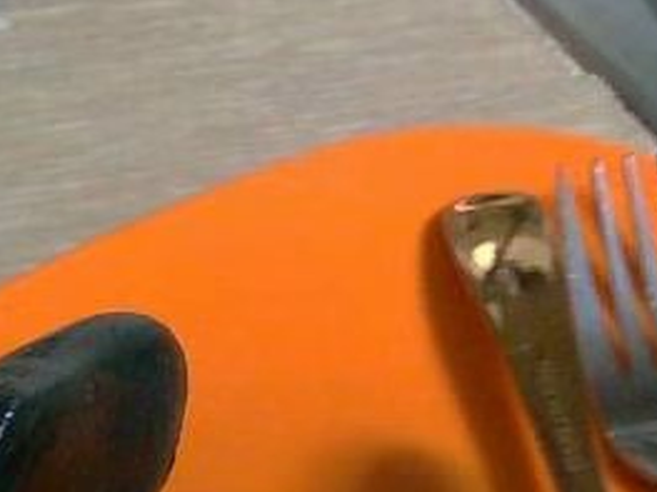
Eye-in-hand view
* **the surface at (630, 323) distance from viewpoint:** 0.158 m
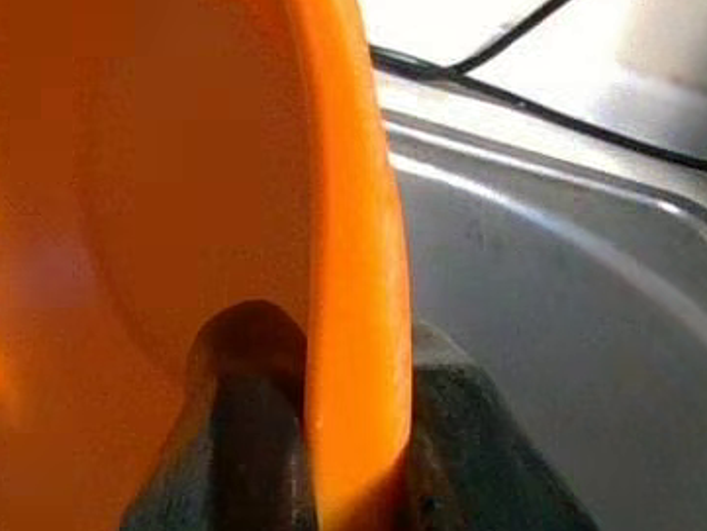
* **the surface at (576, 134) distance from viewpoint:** 0.396 m
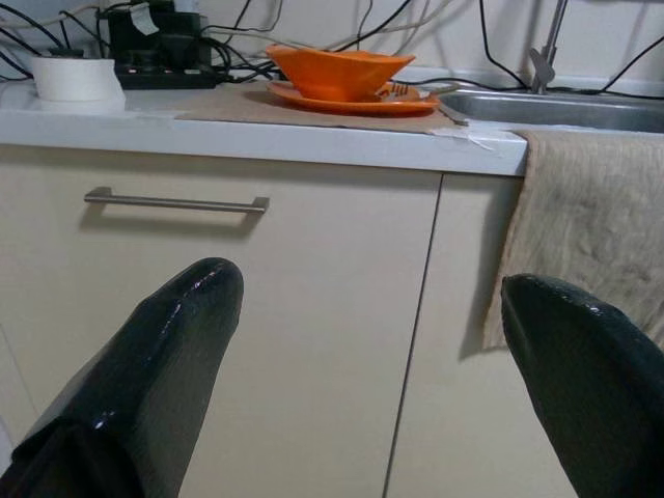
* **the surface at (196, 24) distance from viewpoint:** 0.799 m
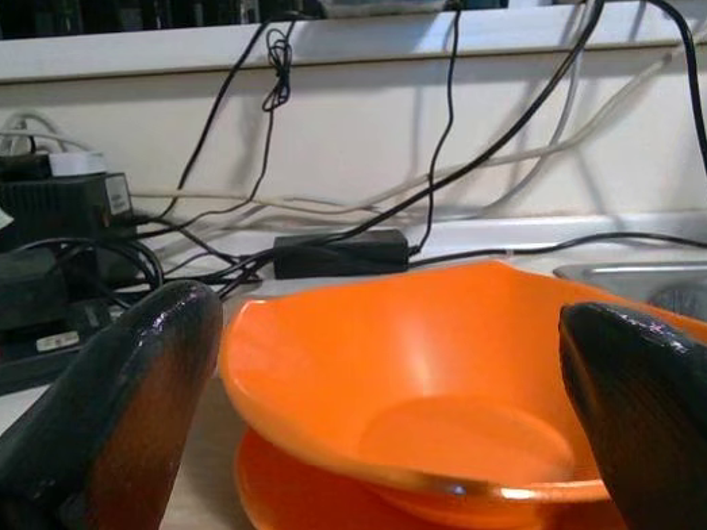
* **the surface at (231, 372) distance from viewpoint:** 0.209 m
